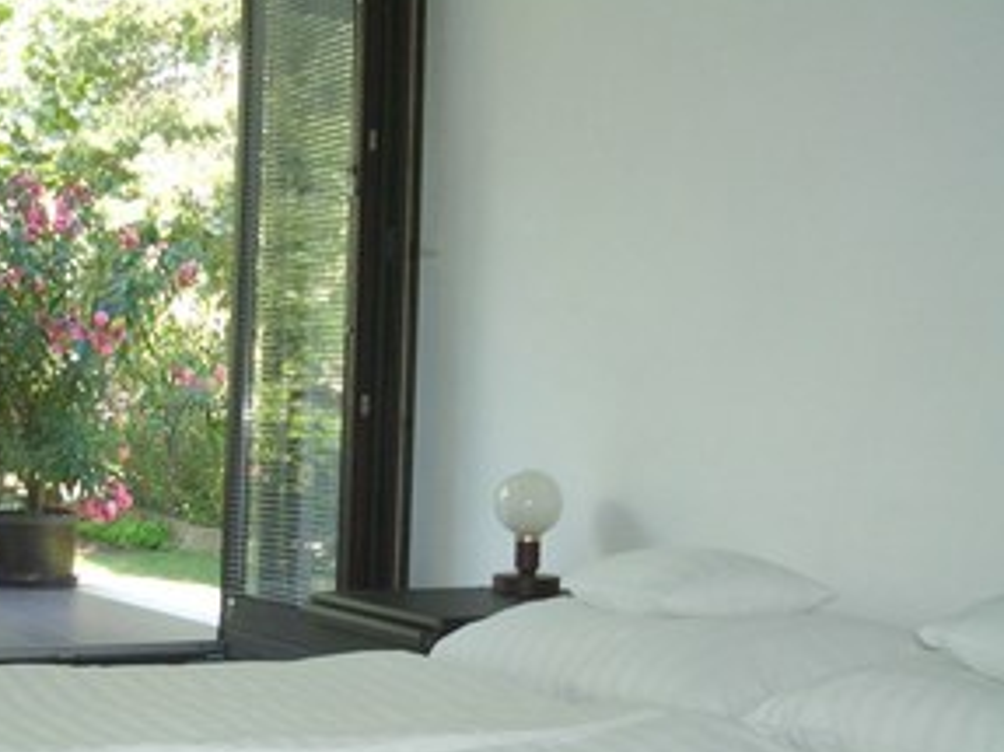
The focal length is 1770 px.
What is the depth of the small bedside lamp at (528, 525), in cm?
391.0
